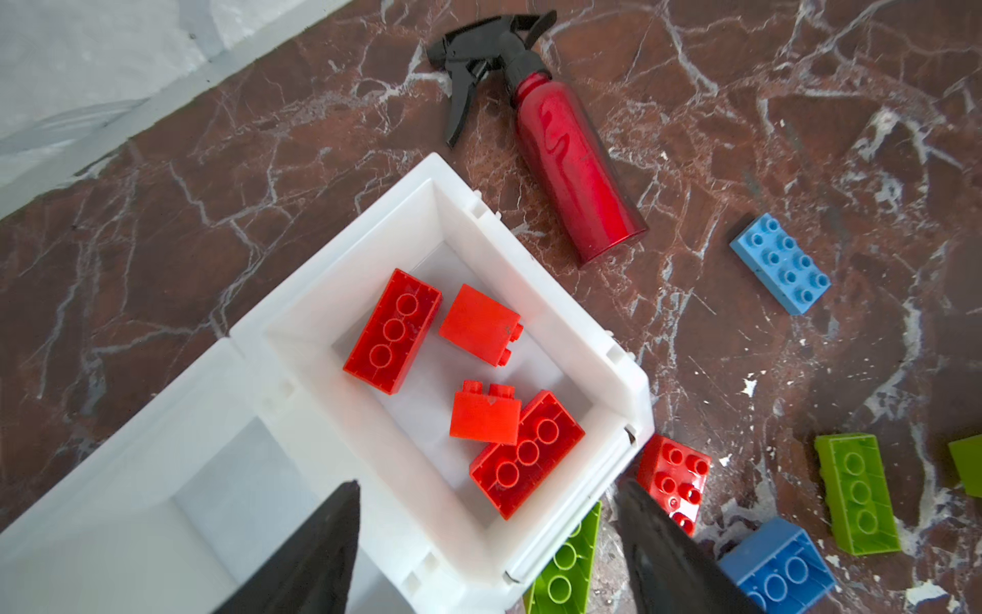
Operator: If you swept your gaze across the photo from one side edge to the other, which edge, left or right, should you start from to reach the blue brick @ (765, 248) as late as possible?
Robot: left
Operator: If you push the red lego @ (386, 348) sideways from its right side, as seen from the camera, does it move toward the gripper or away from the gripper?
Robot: away from the gripper
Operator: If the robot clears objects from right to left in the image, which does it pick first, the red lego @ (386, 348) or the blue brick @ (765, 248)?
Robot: the blue brick
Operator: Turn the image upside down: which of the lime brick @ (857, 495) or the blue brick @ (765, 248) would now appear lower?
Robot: the blue brick
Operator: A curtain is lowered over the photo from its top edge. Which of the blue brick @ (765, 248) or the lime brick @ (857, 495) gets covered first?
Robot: the blue brick
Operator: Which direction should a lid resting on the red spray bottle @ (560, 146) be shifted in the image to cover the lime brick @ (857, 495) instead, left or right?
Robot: right
